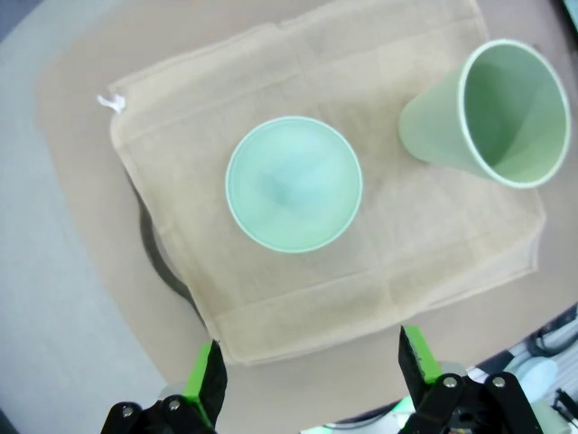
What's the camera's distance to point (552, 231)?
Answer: 32.6cm
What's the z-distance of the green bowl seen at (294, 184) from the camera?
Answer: 28.8cm
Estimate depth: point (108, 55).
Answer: 28.1cm
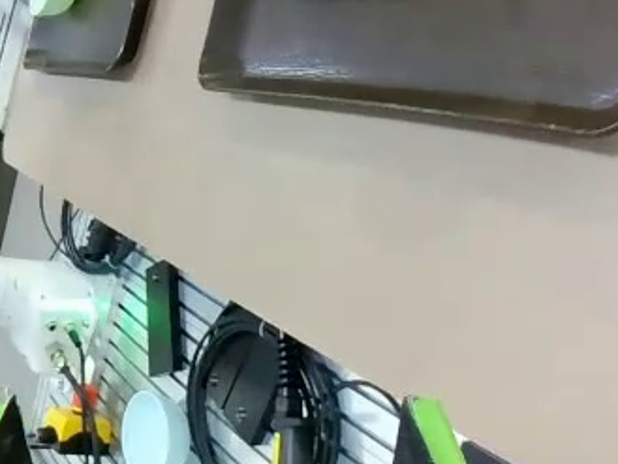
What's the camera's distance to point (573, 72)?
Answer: 33.1cm
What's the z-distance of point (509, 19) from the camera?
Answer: 36.3cm
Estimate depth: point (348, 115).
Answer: 45.9cm
